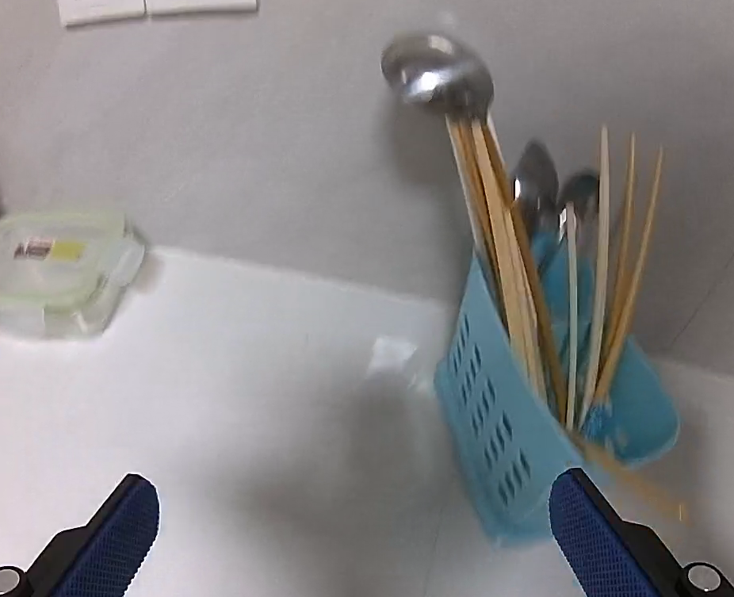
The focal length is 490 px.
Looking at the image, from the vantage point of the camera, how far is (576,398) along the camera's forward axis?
0.27 m

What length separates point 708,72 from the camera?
231 millimetres

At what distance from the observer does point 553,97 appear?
0.28 metres

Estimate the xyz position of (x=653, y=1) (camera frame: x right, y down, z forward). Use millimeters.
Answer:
(171, -182, 214)

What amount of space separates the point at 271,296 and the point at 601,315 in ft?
0.91

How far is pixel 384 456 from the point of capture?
33.1 cm

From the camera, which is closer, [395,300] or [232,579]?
[232,579]

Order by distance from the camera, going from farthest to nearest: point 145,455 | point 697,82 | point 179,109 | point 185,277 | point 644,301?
1. point 185,277
2. point 644,301
3. point 179,109
4. point 145,455
5. point 697,82

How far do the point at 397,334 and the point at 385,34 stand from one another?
23.8cm

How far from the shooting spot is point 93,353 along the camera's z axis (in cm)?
37.0

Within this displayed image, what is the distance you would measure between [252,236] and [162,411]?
0.566 feet

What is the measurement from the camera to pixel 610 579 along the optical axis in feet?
0.24

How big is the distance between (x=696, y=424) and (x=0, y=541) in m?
0.59

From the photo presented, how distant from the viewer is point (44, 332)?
0.38 m

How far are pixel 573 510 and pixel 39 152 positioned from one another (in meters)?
0.52

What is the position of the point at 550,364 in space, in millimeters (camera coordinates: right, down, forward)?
(104, 35, 260)

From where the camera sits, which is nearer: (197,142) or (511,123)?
(511,123)

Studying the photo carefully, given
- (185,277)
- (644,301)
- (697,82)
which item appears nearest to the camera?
(697,82)

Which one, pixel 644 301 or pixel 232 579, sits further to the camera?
pixel 644 301

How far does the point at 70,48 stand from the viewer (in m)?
0.31

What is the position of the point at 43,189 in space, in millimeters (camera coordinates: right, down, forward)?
(-342, -126, 430)

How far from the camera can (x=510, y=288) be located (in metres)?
0.24

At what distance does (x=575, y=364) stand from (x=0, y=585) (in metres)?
0.28
